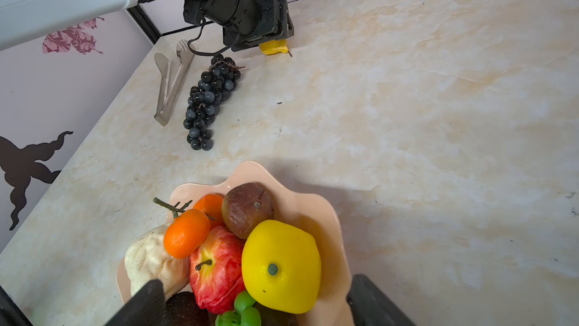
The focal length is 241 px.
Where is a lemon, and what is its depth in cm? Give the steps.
Pixel: (279, 264)
Endpoints: (242, 256), (321, 277)
Apparent size = √((321 − 242)² + (277 − 256)²) = 82 px
Physical size ≈ 5.8 cm
Depth = focal length × physical size / apparent size = 241 × 5.8 / 82 = 17.0 cm
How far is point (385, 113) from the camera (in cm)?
30.4
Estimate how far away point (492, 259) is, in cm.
19.5
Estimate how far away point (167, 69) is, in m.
0.631
